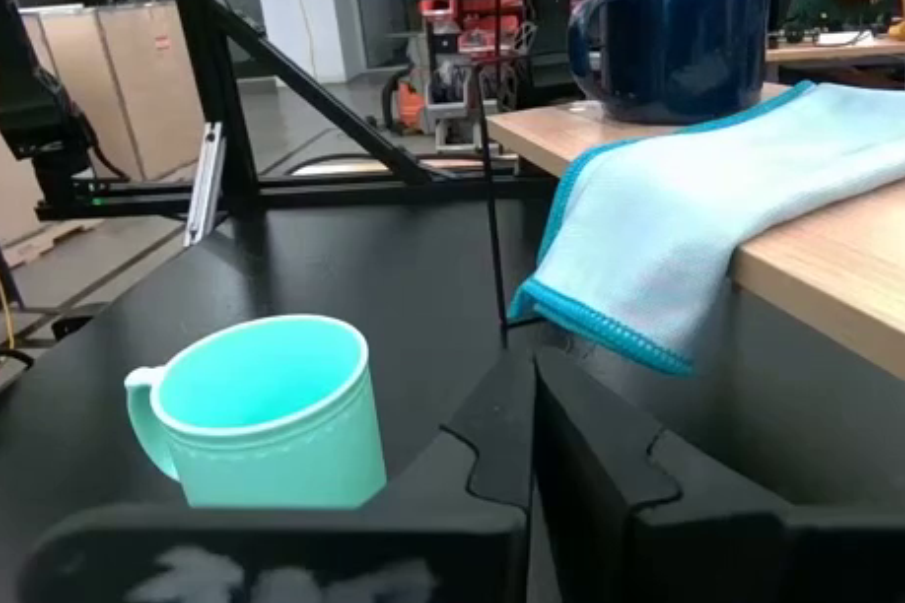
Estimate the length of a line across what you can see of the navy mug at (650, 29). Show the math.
True size ≈ 10.5 cm
Edges: (570, 29), (765, 29)
Size in the image = 765 - 570 = 195 px
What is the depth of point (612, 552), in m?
0.064
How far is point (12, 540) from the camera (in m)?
0.314
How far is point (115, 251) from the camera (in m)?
3.272
